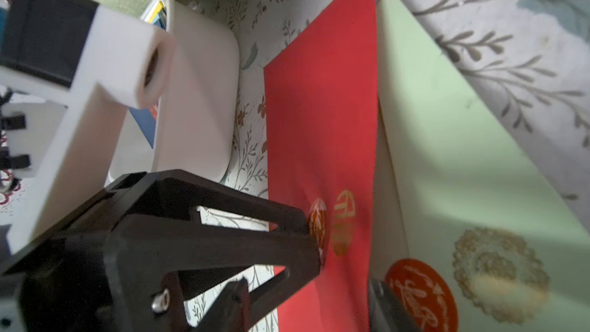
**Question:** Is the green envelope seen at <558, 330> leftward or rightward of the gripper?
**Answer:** right

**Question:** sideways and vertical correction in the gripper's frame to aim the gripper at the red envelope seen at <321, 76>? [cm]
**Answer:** right 0.8 / up 4.5

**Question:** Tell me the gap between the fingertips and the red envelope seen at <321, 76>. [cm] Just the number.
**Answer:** 10.6

